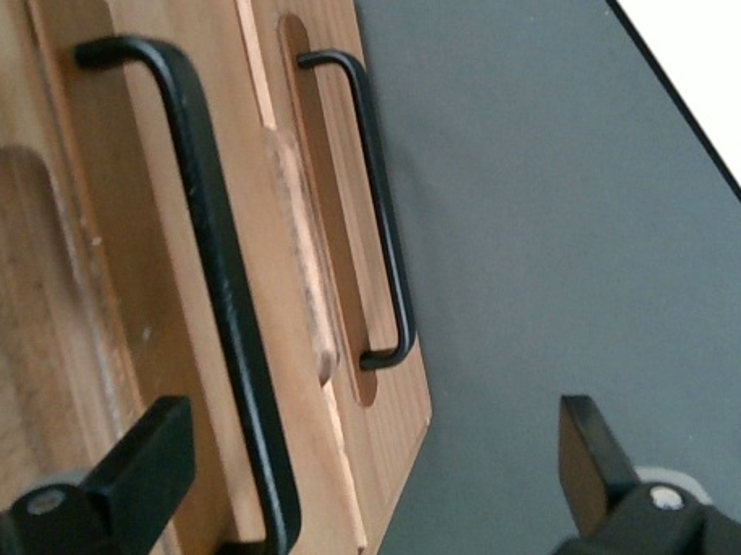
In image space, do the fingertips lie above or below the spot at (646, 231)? Below.
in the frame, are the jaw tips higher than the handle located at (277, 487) Yes.
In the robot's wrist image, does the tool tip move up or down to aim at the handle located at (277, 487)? Down.
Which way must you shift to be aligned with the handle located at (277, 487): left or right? Left.
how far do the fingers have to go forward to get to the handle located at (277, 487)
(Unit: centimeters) 2.5 cm.
